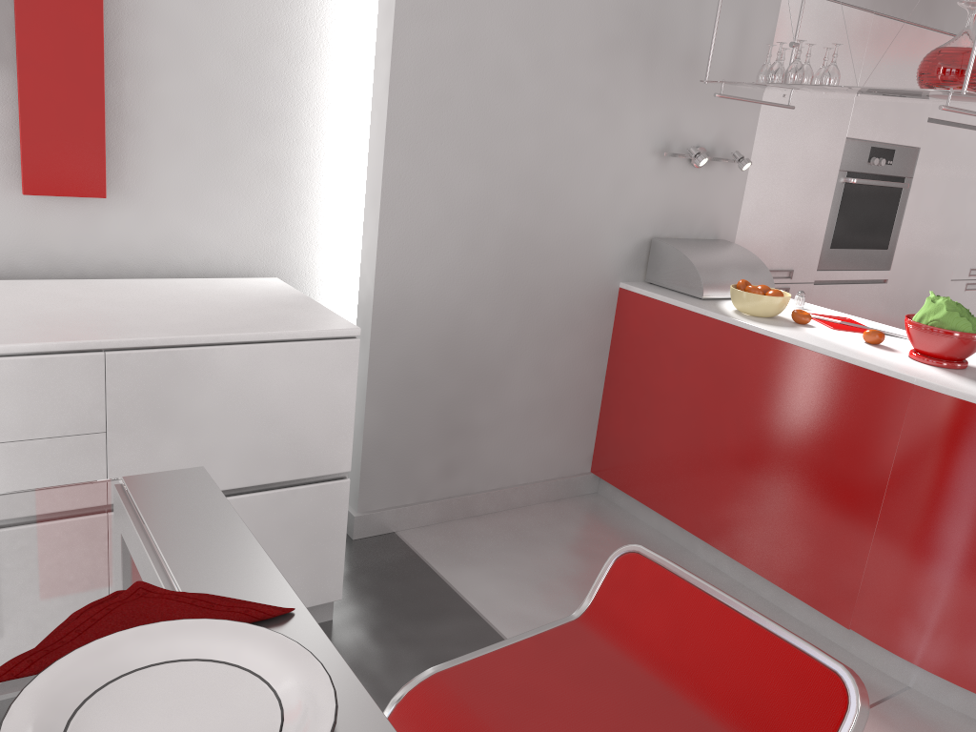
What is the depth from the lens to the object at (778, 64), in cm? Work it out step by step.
Edges: (779, 43), (774, 83)
Actual span across the line of sight ≈ 13.7 cm
Span in pixels = √((779 - 774)² + (83 - 43)²) = 40 px
Focal length ≈ 850 px
Depth = focal length · actual span / span in pixels = 850 · 13.7 / 40 = 291.1 cm
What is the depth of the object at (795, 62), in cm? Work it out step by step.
Edges: (795, 41), (792, 84)
Actual span across the line of sight ≈ 13.9 cm
Span in pixels = √((795 - 792)² + (84 - 41)²) = 43 px
Depth = focal length · actual span / span in pixels = 850 · 13.9 / 43 = 274.8 cm
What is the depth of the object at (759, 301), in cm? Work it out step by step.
Edges: (729, 294), (789, 301)
Actual span across the line of sight ≈ 20.5 cm
Span in pixels = √((789 - 729)² + (301 - 294)²) = 60 px
Depth = focal length · actual span / span in pixels = 850 · 20.5 / 60 = 290.4 cm
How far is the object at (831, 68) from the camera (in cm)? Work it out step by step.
Edges: (834, 43), (829, 86)
Actual span across the line of sight ≈ 13.7 cm
Span in pixels = √((834 - 829)² + (86 - 43)²) = 43 px
Depth = focal length · actual span / span in pixels = 850 · 13.7 / 43 = 270.8 cm
